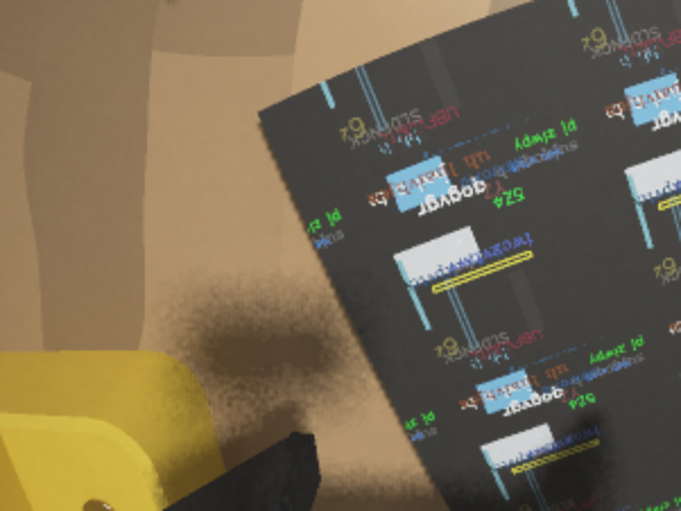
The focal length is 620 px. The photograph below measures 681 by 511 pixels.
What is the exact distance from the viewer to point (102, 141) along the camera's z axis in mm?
214

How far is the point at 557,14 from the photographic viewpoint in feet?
0.548

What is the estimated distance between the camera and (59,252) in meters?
0.231

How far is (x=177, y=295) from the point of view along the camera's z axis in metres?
0.227

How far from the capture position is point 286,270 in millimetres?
216

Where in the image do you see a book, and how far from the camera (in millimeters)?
(555, 261), 189 millimeters

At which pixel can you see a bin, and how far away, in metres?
(53, 473), 0.264 metres

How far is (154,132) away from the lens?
0.210 metres
